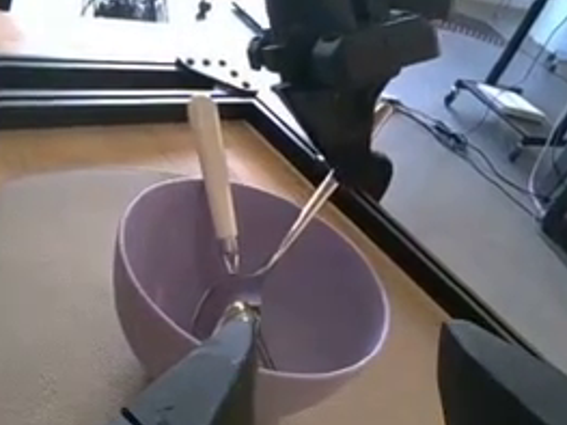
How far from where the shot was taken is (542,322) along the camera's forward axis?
7.401ft

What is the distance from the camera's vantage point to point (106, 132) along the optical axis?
551 mm

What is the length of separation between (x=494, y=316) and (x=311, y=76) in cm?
25.3

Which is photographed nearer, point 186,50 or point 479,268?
point 186,50

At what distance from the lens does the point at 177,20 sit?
3063 millimetres

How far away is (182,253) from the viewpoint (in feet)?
1.317

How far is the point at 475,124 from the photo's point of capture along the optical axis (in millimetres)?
3530

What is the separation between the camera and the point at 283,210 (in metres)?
0.422

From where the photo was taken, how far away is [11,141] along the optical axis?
0.494m

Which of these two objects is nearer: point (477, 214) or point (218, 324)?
point (218, 324)

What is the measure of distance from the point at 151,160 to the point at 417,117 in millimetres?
2847

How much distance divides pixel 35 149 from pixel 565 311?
223.1 centimetres

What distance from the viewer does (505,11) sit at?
17.492 ft

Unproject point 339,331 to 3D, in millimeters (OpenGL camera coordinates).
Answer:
(31, -66, -389)

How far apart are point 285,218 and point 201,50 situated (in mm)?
339

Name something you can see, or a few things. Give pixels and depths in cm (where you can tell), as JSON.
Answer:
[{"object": "pale wooden handle", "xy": [216, 186]}, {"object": "slim silver metal utensil", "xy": [283, 247], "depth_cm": 41.2}]

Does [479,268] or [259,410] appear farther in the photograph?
[479,268]

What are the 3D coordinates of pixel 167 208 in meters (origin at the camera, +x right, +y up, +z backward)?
(-0.064, 0.002, -0.388)
